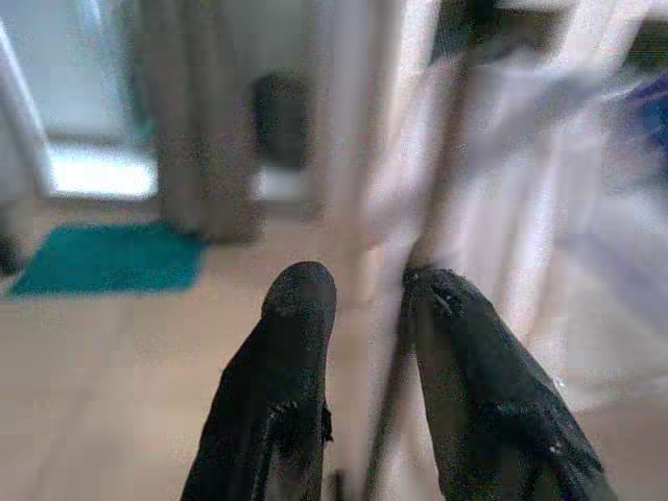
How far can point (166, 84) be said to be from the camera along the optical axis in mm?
978

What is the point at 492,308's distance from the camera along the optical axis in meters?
0.078

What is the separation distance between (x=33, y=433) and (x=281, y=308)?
1059 mm

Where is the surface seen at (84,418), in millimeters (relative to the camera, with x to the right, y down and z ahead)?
(-534, 351, 881)

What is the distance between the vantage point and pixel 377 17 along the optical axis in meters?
0.855

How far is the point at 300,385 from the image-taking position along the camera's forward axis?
6.2 centimetres

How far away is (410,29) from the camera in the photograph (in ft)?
2.539

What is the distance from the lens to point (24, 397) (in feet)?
2.954

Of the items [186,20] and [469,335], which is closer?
[469,335]

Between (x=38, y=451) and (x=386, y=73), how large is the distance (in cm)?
101.9

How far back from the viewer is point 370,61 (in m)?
0.931

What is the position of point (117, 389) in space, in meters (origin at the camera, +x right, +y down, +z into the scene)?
(-0.485, 0.305, 0.921)

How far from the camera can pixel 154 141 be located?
1.053 metres

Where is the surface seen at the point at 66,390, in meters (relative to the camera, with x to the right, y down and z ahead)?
(-0.592, 0.305, 0.913)

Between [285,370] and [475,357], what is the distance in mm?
30

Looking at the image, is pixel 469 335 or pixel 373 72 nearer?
pixel 469 335

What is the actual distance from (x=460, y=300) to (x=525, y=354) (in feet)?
0.047

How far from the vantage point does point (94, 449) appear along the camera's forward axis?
848 millimetres

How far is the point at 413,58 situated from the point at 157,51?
1.866ft

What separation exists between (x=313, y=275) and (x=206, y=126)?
3.480 ft
